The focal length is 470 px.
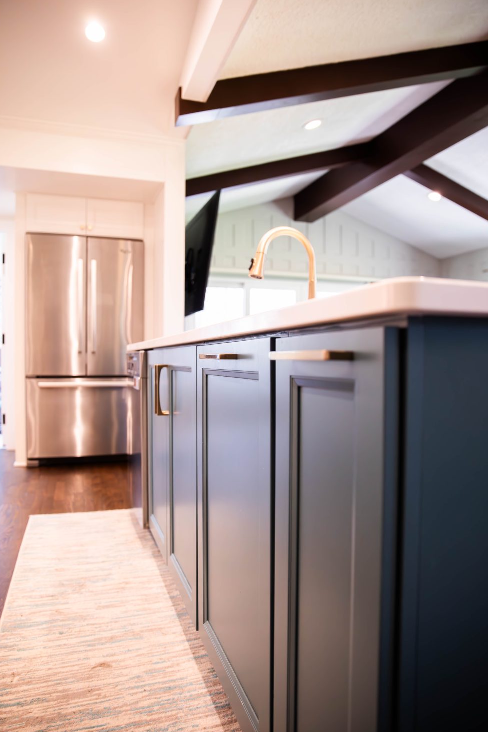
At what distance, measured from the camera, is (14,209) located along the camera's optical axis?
14.6 feet

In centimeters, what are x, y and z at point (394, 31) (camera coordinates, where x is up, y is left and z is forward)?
(221, -99, 316)

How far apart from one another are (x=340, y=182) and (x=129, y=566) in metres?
5.16

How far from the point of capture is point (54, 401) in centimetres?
401

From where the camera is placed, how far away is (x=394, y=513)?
0.51 m

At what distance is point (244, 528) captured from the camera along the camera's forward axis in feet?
3.09

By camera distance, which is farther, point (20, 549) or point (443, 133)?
point (443, 133)

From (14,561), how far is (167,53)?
118 inches

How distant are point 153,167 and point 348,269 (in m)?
4.13

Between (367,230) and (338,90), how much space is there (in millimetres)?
4102

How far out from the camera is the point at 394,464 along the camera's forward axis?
51 centimetres

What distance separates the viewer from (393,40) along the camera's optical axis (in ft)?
10.8

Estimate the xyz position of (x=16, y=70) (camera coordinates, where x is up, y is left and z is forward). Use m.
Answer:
(1.90, 1.46, 3.06)

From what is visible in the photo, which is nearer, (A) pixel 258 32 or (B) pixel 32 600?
(B) pixel 32 600

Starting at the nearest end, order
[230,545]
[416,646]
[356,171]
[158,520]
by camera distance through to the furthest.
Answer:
[416,646] < [230,545] < [158,520] < [356,171]

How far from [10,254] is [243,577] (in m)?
4.60

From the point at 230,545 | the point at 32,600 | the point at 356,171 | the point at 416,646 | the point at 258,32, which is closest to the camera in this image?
the point at 416,646

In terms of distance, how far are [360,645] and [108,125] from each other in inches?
153

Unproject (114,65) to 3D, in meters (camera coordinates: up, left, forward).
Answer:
(1.93, 0.84, 3.07)

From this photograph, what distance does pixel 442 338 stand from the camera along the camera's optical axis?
1.72 ft

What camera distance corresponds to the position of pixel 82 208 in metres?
4.09

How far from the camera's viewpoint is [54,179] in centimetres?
368

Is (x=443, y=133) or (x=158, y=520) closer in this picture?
(x=158, y=520)
